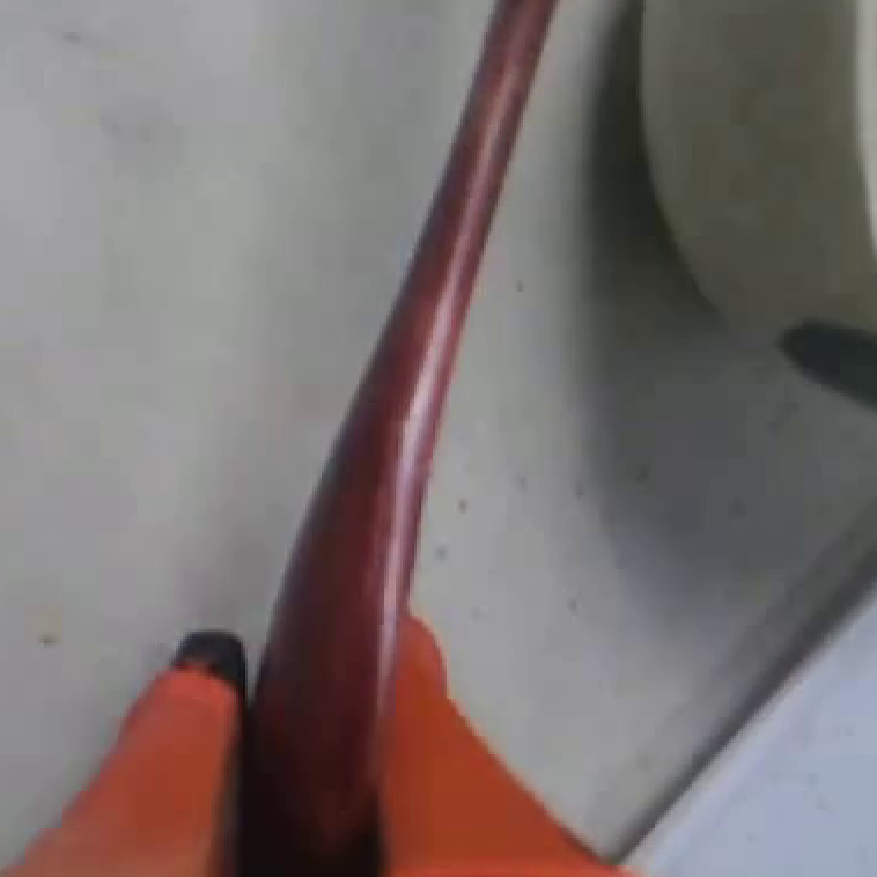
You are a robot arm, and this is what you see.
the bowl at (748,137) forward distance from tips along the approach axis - 4 centimeters.
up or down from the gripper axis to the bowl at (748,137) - Move up.
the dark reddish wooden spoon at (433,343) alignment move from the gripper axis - Right: 1 centimeter; up: 5 centimeters.
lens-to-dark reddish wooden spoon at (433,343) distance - 10 centimeters.
